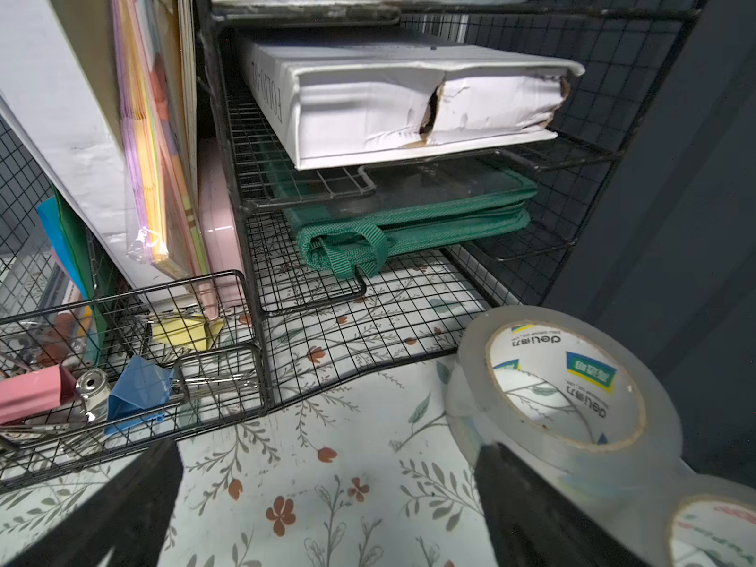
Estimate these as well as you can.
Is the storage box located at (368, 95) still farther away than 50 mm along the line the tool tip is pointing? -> Yes.
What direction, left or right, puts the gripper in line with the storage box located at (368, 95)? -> Right.
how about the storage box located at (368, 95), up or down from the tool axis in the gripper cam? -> Up.
